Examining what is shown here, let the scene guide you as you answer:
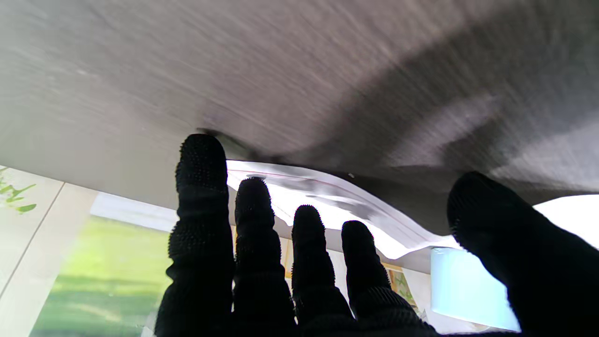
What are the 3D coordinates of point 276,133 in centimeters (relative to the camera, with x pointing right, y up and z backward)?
(-1.0, 1.2, -9.0)

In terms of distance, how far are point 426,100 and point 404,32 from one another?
2.0 centimetres

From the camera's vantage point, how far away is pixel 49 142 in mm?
164

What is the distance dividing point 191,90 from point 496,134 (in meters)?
0.09

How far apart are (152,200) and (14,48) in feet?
1.05

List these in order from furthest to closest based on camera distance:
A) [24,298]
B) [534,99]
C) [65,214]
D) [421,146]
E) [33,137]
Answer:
[65,214], [24,298], [33,137], [421,146], [534,99]

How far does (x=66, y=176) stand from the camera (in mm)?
298

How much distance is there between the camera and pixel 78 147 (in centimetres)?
16.3

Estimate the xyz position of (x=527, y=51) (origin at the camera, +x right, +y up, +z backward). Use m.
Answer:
(0.039, 0.020, -0.044)

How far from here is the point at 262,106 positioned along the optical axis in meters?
0.08

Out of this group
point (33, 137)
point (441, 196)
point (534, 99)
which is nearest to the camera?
point (534, 99)

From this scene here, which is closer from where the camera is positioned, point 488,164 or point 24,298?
point 488,164

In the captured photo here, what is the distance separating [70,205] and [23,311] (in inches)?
5.18

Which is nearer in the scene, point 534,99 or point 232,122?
point 534,99

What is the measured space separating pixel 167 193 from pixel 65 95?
198mm

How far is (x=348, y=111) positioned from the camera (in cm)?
7.0

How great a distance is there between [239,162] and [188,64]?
0.05 m

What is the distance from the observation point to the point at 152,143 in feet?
0.42

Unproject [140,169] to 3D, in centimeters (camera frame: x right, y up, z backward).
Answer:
(-12.0, -0.2, -18.6)

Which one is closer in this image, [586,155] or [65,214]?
[586,155]

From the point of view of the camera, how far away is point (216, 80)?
6.8 centimetres

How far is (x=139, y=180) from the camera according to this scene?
0.23 m

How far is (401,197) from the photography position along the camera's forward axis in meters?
0.13
